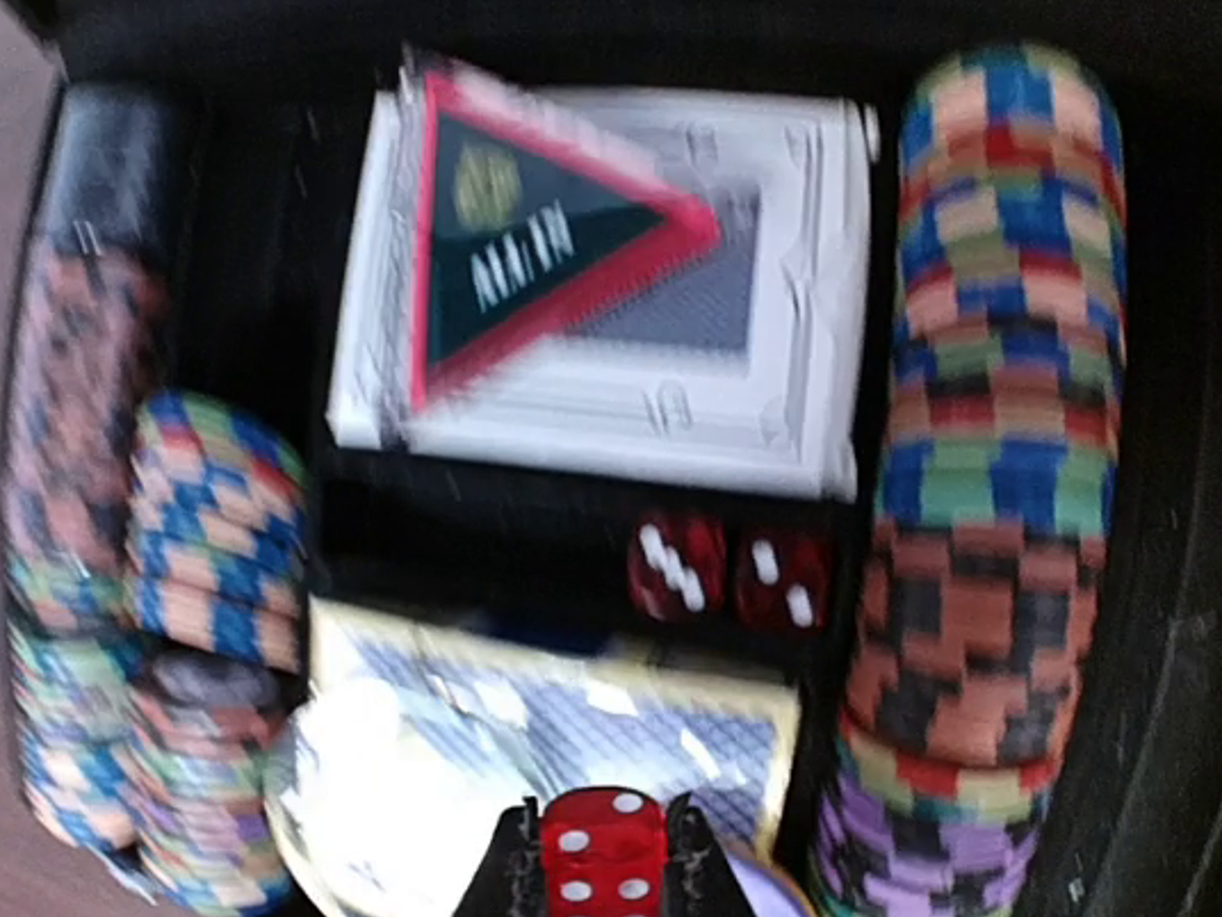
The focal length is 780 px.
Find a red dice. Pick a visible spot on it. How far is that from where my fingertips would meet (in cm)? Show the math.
Where the fingertips would meet: at (604, 840), depth ≈ 9.2 cm
Red dice: at (675, 555), depth ≈ 13.2 cm
Ahead = object depth - fingertip depth = 13.2 - 9.2 = 4.0 cm
Right of the fingertips ≈ 1.3 cm
Down from the fingertips ≈ -3.2 cm
Distance = sqrt(ahead^2 + right^2 + down^2) = sqrt(4.0^2 + 1.3^2 + (-3.2)^2) = 5.3 cm
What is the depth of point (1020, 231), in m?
0.097
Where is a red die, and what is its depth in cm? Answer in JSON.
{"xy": [605, 836], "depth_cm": 8.2}
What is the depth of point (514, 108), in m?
0.123
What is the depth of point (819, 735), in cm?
12.0
